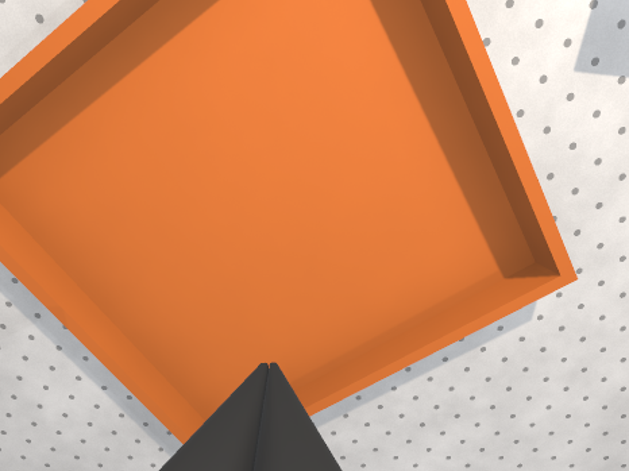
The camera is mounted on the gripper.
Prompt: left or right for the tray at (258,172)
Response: For the tray at (258,172), it's left.

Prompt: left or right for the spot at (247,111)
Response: For the spot at (247,111), it's left.

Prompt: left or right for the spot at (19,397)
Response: For the spot at (19,397), it's left.

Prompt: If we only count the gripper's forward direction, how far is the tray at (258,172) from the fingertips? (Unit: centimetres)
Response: I'd say 11.0 centimetres.

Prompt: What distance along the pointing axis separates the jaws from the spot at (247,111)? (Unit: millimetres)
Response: It's 110 millimetres.

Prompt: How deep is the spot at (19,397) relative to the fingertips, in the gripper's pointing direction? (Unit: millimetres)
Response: Looks like 110 millimetres.

